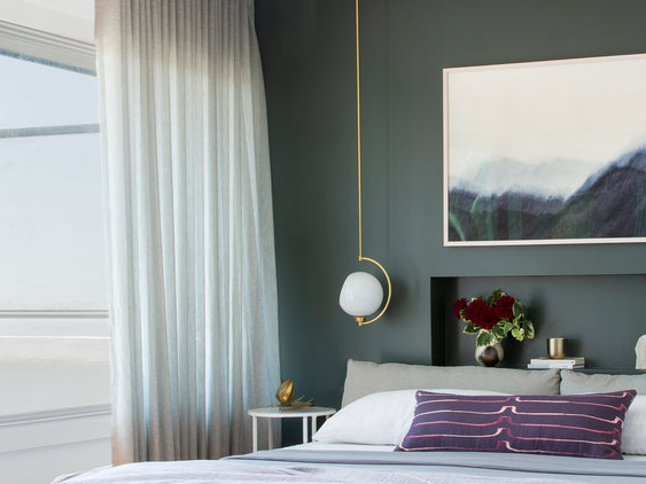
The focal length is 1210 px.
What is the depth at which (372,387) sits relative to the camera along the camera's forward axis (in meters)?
5.34

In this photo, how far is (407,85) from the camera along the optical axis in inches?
223

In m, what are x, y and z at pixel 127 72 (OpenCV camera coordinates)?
(-0.79, -0.68, 4.91)

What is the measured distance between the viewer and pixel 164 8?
17.0ft

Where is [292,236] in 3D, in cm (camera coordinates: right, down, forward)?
(-15, -2, 586)

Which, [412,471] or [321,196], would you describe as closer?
[412,471]

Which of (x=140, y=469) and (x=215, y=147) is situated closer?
(x=140, y=469)

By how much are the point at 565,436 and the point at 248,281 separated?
1.77 m

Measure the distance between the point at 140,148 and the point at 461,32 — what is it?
1.62 m

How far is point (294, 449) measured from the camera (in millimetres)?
4706

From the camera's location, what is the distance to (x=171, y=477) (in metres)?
3.64

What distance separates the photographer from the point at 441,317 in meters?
5.68

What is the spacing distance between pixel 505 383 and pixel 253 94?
1825 mm

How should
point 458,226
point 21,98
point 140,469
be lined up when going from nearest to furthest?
point 140,469, point 21,98, point 458,226

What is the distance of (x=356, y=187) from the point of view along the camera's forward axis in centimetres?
574

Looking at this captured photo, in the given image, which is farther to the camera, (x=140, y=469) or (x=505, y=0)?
(x=505, y=0)

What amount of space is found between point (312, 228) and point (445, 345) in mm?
845

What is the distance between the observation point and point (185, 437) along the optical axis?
5.18 meters

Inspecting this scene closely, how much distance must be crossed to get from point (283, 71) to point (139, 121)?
1.14m

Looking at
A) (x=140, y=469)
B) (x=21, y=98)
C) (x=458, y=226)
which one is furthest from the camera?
(x=458, y=226)

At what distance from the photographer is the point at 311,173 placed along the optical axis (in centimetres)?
583

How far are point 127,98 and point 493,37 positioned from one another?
171 cm

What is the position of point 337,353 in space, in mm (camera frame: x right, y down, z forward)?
(71, 531, 5729)
